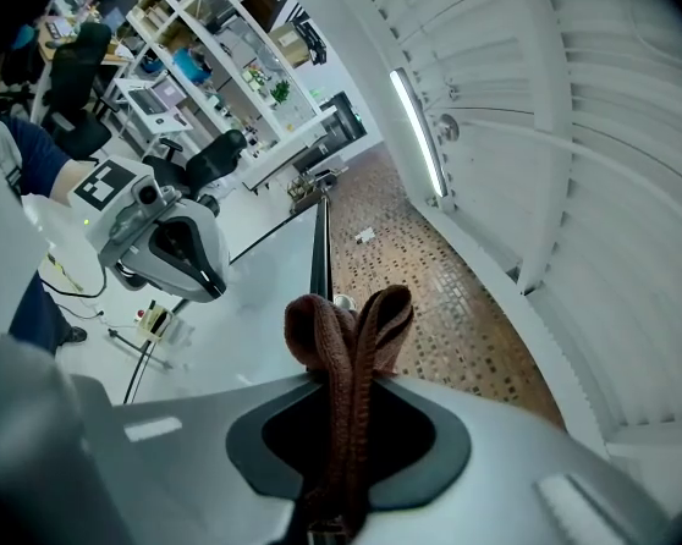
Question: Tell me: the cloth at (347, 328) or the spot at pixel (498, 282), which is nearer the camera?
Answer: cloth at (347, 328)

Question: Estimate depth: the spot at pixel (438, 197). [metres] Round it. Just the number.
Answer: 2.16

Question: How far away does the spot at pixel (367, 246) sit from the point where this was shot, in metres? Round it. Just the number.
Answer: 2.58

